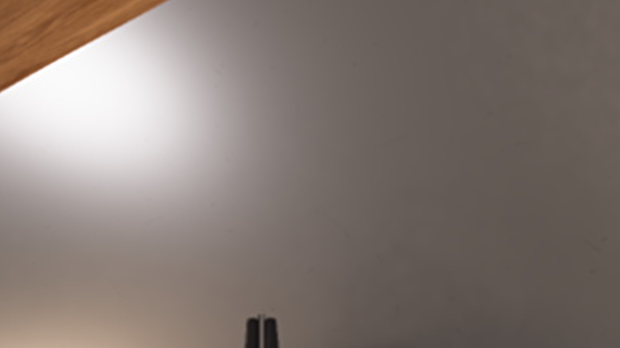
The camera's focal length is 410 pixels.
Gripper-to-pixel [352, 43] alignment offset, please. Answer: Right by 61 millimetres; up by 68 millimetres.
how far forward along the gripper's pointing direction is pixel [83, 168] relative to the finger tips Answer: About 231 millimetres.
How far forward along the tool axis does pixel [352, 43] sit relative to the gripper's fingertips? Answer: About 194 millimetres.
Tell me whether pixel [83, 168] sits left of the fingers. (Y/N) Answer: Y.
